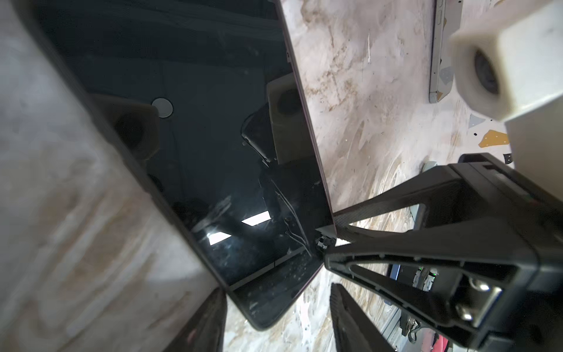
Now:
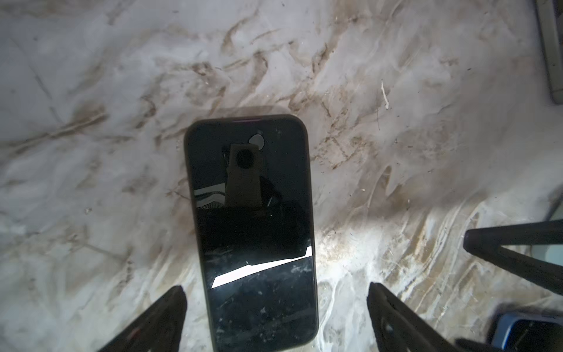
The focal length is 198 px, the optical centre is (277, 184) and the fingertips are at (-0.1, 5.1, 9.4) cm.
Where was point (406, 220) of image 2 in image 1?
[366, 174]
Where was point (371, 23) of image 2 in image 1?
out of view
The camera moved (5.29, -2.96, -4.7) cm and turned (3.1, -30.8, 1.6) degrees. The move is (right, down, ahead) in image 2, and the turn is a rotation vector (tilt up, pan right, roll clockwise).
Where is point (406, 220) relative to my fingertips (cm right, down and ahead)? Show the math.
Same point in image 1: (366, 174)
Lens distortion: small
Corrected for the turn = (366, 174) rotated by (-3.1, 30.8, -1.6) degrees = (559, 176)
Shift in x = 559 − 406 = 153 px
Pixels from centre = 559 − 277 = 282 px
Depth = (focal length × move right − pixels from centre × move ahead) / shift = (198 × 5.29 − 282 × (-4.7)) / 153 = (1047.42 − (-1325.4)) / 153 = 2372.82 / 153 = 15.5 cm
Right of the camera ≈ 10.1 cm
Down from the camera ≈ 2.6 cm
From the fingertips = (right, down, depth) − fingertips = (10.1, 2.6, 15.5) − (-0.1, 5.1, 9.4) = (10.2, -2.5, 6.1) cm
Is that point where the fingertips would close? no
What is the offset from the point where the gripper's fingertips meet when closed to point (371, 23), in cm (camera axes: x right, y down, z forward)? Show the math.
Same point in image 1: out of view, so can't triangulate
Depth ≈ 13.5 cm
Right of the camera ≈ 6.4 cm
Down from the camera ≈ -10.3 cm
From the fingertips = (right, down, depth) − fingertips = (6.4, -10.3, 13.5) − (-0.1, 5.1, 9.4) = (6.5, -15.4, 4.1) cm
Is that point where the fingertips would close? no
